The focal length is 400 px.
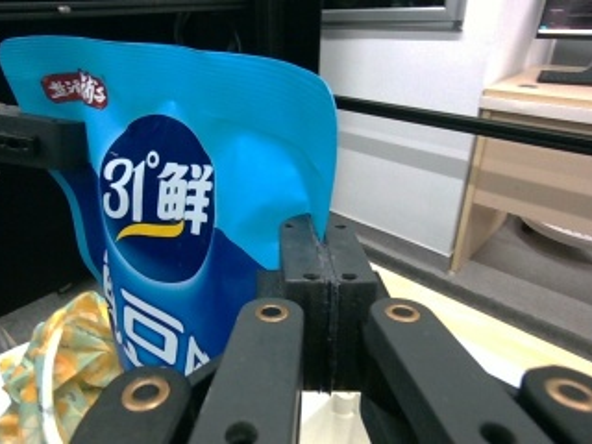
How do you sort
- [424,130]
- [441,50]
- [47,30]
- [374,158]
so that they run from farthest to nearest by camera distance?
1. [374,158]
2. [424,130]
3. [441,50]
4. [47,30]

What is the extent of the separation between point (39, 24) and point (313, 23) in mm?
848

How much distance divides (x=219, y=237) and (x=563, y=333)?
156.6 centimetres

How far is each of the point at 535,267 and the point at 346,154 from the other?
0.91m

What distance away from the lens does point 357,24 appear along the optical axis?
154.4 cm

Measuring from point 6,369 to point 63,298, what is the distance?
1.13 meters

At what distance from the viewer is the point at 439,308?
601mm

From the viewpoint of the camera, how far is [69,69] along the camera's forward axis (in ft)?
0.55

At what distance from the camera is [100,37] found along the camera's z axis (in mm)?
1226

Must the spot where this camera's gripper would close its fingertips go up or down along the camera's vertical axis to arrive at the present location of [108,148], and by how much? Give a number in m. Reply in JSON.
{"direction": "up", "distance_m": 0.039}

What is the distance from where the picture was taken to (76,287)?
1517mm

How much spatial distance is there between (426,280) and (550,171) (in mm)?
589

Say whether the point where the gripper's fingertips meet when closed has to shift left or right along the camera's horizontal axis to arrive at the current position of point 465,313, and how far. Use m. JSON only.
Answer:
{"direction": "right", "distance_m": 0.242}

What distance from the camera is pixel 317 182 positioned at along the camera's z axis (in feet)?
0.36

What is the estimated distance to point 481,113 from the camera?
4.510ft

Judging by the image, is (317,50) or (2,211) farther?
(317,50)

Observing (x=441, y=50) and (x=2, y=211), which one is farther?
(x=441, y=50)

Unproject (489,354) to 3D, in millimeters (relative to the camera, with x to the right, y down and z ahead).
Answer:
(239, 164, 509)

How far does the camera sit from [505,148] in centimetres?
139.4

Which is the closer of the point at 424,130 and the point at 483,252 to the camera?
the point at 424,130

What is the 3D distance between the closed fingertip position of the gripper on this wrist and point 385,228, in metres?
1.74

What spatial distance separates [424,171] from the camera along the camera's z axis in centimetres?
158.7

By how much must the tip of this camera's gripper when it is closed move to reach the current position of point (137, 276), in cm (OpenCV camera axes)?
(-7.8, 1.9, 7.3)

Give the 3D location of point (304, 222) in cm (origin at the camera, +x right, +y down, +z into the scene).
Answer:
(0.2, 0.0, 11.4)

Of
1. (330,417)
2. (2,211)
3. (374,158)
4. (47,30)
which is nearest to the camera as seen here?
(330,417)

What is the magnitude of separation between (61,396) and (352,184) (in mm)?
1569

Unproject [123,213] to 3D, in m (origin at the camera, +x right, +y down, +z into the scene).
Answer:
(-0.079, -0.004, 0.179)
